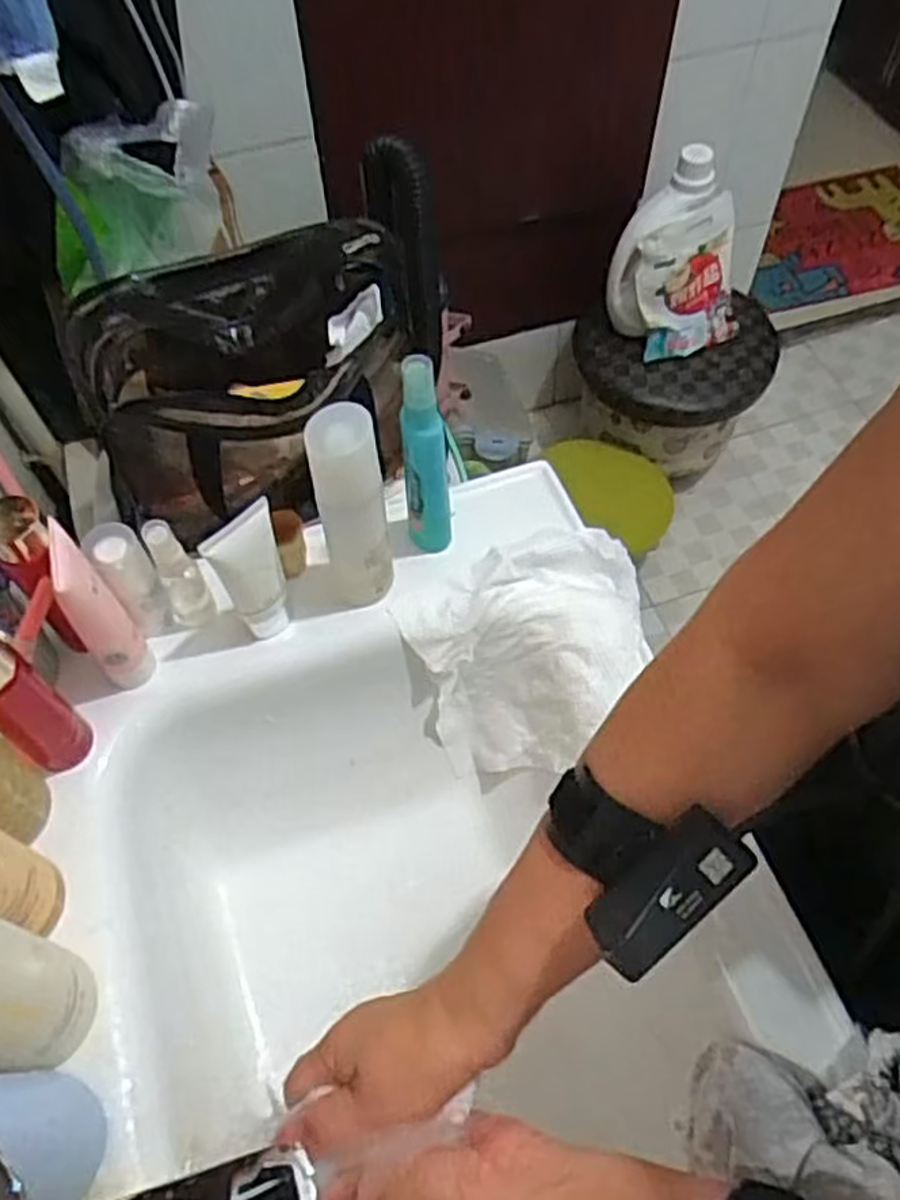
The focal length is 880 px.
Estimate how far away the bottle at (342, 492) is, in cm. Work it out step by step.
Opposite edges: (332, 404), (372, 604)
Real size ≈ 13.5 cm
Size in pixels = √((372 − 332)² + (604 − 404)²) = 204 px
Distance from the camera = focal length × real size ÷ size in pixels = 880 × 13.5 ÷ 204 = 58.2 cm
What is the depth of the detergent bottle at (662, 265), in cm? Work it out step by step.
Opposite edges: (688, 144), (686, 357)
Real size ≈ 31.5 cm
Size in pixels = √((688 − 686)² + (357 − 144)²) = 213 px
Distance from the camera = focal length × real size ÷ size in pixels = 880 × 31.5 ÷ 213 = 130.1 cm
